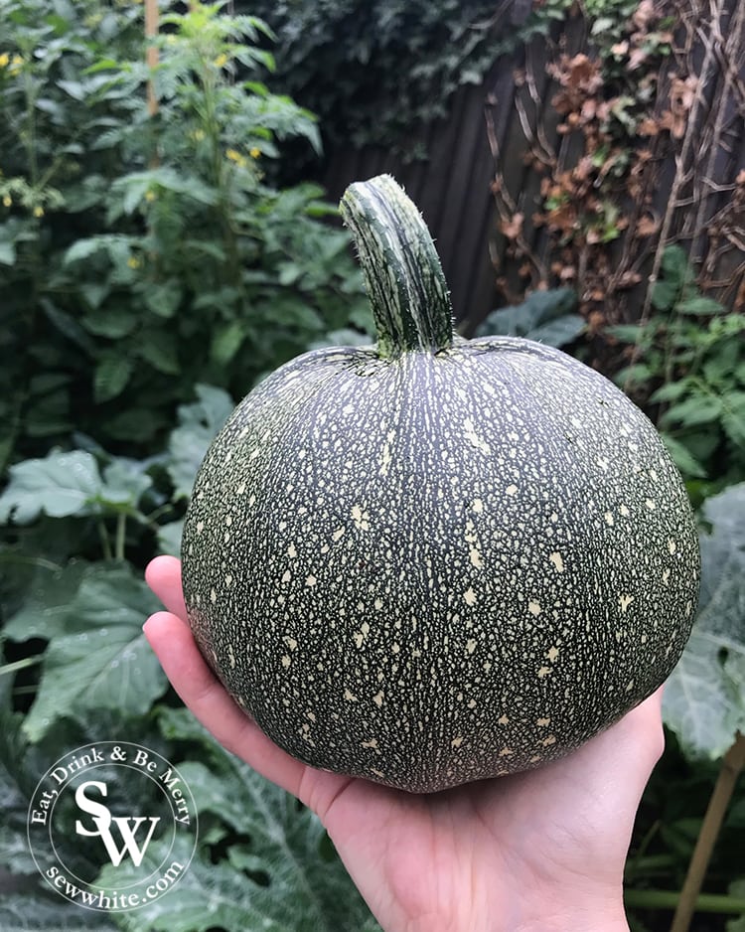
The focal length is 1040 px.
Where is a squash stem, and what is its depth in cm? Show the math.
Position in the image: (397, 268)
Endpoints: (370, 181), (425, 352)
Size in the image = √((425 - 370)² + (352 - 181)²) = 180 px
Real size ≈ 5.9 cm
Depth = focal length × real size / size in the image = 1040 × 5.9 / 180 = 34.1 cm
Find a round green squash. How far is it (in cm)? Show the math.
Position in the image: (435, 539)
Endpoints: (346, 196), (539, 762)
Size in the image = √((539 - 346)² + (762 - 196)²) = 598 px
Real size ≈ 18.2 cm
Depth = focal length × real size / size in the image = 1040 × 18.2 / 598 = 31.7 cm
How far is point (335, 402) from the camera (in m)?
0.33
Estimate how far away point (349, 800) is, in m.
0.37
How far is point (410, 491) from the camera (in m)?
0.31
